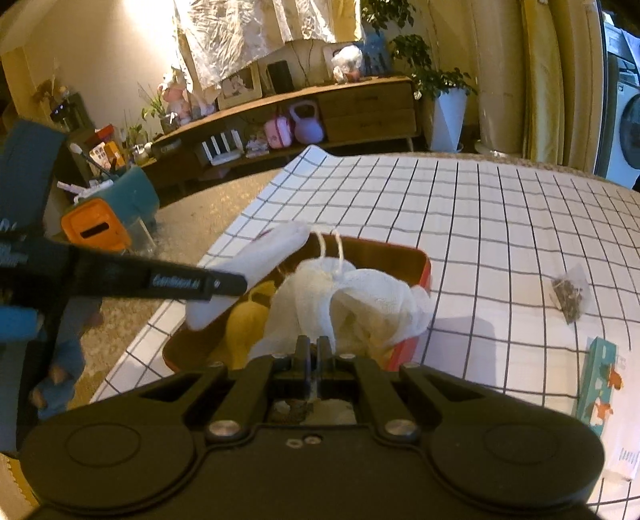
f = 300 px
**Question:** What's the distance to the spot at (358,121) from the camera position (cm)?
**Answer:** 143.1 centimeters

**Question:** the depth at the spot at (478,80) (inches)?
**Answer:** 46.2 inches

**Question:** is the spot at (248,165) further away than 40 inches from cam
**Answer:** yes

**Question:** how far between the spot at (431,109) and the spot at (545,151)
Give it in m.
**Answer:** 0.643 meters

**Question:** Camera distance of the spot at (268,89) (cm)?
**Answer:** 160.9 centimeters

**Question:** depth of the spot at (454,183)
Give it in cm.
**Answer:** 41.9 centimeters

